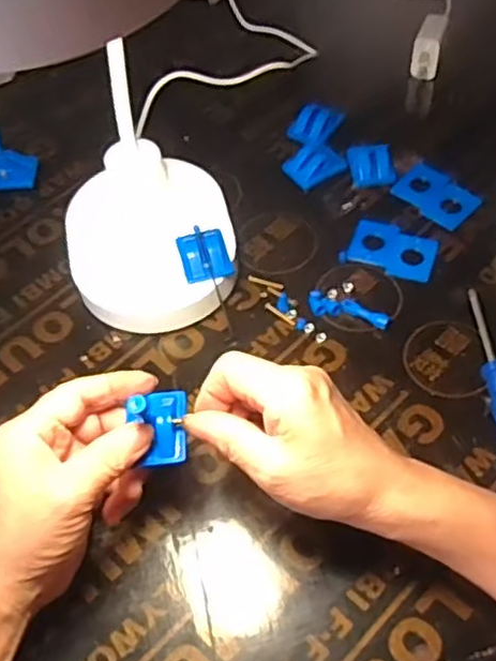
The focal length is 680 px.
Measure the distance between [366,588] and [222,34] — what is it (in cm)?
59.1

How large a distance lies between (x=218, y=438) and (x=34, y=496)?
9.6 centimetres

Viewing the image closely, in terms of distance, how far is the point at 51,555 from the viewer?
0.331 m

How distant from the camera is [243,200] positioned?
0.575 meters

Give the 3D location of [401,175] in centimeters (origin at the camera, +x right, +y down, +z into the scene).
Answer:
(12.6, -12.3, 57.2)

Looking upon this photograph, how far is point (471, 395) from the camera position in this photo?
0.438 m

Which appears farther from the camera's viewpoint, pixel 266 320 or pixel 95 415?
pixel 266 320

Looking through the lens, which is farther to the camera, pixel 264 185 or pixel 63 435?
pixel 264 185

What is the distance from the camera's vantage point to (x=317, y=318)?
0.489 metres

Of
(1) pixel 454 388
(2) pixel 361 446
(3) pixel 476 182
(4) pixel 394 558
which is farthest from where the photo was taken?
(3) pixel 476 182

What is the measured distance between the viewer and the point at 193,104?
656 mm

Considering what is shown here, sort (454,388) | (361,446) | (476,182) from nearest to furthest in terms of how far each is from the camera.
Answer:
(361,446)
(454,388)
(476,182)

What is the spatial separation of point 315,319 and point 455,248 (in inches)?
4.97

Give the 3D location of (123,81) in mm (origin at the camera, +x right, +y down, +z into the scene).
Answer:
(-82, -165, 494)

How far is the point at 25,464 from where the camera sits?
0.343 metres

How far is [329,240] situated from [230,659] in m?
0.315

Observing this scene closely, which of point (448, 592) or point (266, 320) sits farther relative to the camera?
point (266, 320)

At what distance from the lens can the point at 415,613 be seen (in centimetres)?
36.0

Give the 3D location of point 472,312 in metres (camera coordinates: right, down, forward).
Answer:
(0.158, -0.011, 0.475)

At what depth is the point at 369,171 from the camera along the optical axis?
0.568 meters

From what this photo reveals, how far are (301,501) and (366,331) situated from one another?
17.4 cm

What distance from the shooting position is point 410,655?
34.6cm

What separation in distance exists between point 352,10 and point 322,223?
291 mm
